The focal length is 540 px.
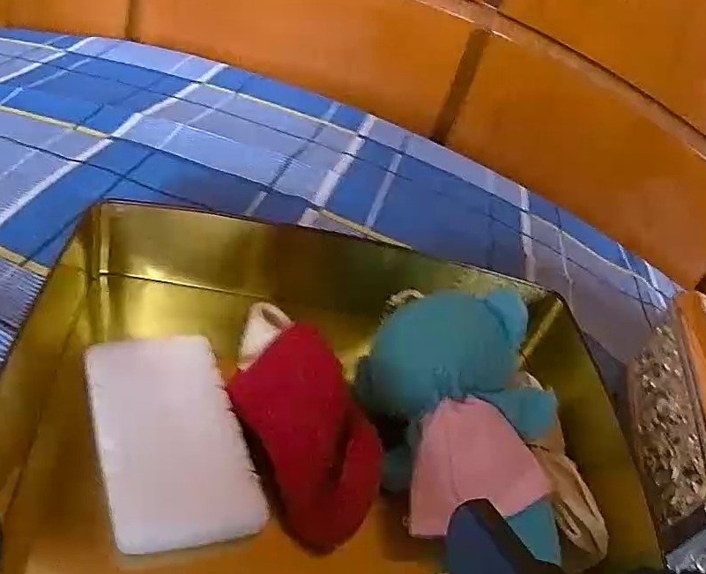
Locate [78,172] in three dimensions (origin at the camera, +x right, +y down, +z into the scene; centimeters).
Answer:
(-19.3, -8.8, 35.0)

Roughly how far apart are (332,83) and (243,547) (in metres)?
0.508

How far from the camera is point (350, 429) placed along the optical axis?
0.220m

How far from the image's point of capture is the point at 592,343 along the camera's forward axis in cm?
39.4

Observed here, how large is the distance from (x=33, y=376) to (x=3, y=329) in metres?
0.057

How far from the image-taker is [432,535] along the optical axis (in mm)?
213

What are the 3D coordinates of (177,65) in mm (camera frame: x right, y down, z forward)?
(-180, -248, 540)

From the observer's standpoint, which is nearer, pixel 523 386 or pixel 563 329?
pixel 523 386

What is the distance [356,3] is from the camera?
20.59 inches

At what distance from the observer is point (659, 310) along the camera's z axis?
1.586 feet

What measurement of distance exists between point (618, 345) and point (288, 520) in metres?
0.319

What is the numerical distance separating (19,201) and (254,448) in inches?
9.22

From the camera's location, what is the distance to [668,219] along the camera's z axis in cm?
55.9

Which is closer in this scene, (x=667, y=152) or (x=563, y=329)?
(x=563, y=329)

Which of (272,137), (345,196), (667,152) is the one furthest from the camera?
(667,152)

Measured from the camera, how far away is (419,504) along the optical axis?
0.219 metres

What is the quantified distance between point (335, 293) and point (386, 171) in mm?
201

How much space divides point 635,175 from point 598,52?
14.2 centimetres

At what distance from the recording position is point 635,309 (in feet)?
1.522

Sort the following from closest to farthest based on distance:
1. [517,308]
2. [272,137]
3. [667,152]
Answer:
[517,308] → [272,137] → [667,152]

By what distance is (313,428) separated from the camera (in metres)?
0.215

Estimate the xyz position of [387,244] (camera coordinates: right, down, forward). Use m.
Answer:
(0.019, -0.023, 0.297)

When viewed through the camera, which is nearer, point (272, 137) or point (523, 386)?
point (523, 386)
